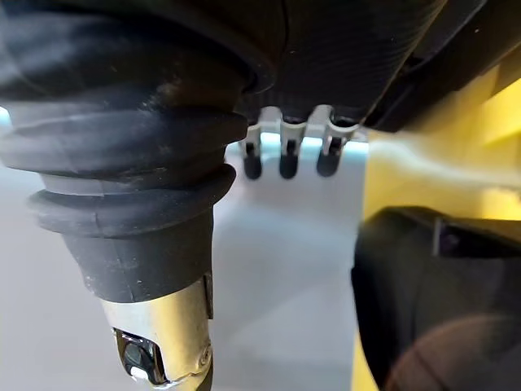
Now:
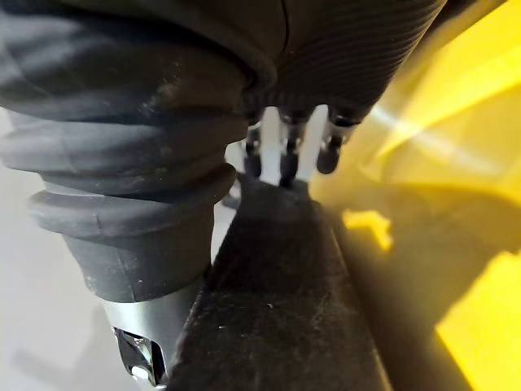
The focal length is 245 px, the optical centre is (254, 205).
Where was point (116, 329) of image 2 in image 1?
on the gripper
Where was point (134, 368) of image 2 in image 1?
on the gripper
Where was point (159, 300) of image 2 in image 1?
on the gripper
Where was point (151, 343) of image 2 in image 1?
on the gripper
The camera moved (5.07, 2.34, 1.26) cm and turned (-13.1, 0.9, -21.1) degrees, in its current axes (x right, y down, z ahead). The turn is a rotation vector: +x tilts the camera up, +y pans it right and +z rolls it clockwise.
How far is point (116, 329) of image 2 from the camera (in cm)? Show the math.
Same point in image 1: it moves with the camera, so can't triangulate
Estimated depth ≈ 7.7 cm
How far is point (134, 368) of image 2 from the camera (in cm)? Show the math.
Same point in image 1: it moves with the camera, so can't triangulate
Estimated depth ≈ 8.3 cm
